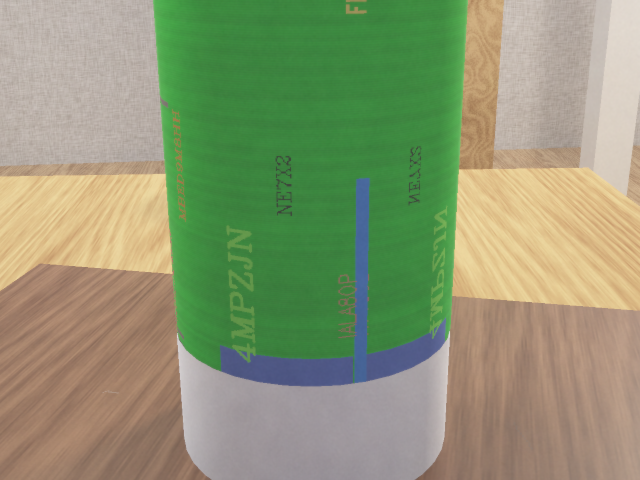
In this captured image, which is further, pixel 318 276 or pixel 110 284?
pixel 110 284

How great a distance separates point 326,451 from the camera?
23.6 centimetres

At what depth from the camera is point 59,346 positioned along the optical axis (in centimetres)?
33.9

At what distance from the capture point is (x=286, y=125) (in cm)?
20.4

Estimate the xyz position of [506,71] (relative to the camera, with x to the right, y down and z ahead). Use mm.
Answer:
(729, -659, 3246)

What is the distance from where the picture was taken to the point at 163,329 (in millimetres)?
354

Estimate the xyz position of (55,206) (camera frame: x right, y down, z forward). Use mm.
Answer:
(-166, -21, 520)

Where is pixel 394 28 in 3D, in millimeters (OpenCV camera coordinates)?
(18, -51, 201)

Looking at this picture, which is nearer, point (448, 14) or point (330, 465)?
point (448, 14)

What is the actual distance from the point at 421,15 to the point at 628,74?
2393mm

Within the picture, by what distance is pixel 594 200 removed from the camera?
52.6cm

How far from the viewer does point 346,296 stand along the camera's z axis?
0.22m

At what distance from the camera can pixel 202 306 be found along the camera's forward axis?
0.770 ft

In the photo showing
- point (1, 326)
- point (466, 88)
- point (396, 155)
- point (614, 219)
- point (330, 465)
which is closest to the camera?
point (396, 155)

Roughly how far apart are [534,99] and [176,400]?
319.1cm

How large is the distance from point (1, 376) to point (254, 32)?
0.19m

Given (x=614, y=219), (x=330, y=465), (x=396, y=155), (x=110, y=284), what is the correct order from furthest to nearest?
(x=614, y=219) → (x=110, y=284) → (x=330, y=465) → (x=396, y=155)

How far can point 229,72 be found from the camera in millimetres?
204

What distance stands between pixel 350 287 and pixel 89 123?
3079mm

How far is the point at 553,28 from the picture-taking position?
10.530 ft

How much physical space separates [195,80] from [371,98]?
45 mm

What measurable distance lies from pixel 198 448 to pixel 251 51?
4.95 inches

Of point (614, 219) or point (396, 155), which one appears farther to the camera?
point (614, 219)
